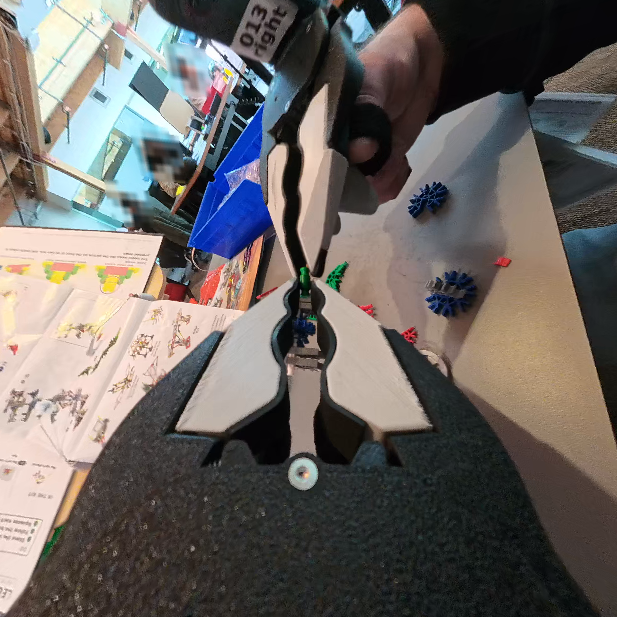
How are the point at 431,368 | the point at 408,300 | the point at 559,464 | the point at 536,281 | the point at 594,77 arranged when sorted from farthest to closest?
the point at 594,77 > the point at 408,300 > the point at 536,281 > the point at 559,464 > the point at 431,368

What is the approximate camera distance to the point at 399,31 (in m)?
0.172

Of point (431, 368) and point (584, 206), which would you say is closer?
point (431, 368)

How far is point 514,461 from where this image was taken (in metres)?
0.152

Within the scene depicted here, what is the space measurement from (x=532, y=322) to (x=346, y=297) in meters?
0.171

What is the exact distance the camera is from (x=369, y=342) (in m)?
0.089

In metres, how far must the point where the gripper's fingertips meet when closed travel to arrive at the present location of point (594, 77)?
1.407

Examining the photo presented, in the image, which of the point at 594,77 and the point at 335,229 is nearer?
the point at 335,229

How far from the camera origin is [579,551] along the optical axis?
124mm

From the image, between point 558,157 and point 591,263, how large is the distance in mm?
391

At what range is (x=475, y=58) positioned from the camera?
0.608ft

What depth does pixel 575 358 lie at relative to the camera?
147 mm

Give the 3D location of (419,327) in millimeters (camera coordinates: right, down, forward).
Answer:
(96, 16, 223)

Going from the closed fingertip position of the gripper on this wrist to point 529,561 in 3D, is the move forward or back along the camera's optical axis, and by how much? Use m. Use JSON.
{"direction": "back", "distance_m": 0.108}

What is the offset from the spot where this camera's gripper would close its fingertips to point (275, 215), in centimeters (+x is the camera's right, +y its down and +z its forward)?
(-2.2, -4.6, 2.0)

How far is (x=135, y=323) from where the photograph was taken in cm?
33.2

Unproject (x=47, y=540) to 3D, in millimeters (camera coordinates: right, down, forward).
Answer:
(-269, 239, 266)

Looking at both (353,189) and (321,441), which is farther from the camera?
(321,441)

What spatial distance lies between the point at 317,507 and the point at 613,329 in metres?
0.348

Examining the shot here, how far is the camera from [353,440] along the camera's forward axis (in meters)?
0.070

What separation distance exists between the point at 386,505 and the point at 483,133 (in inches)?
12.32

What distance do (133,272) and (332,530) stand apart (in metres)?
0.441

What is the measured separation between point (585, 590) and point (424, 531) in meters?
0.161

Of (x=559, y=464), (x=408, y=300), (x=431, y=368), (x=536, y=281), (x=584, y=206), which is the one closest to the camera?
(x=431, y=368)

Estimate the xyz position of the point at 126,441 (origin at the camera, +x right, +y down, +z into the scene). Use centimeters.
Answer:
(-4.3, 3.1, 6.1)

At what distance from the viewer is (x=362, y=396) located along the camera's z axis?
0.233 feet

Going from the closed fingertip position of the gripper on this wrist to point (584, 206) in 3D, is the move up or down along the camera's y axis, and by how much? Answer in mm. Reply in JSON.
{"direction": "up", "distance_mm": 294}
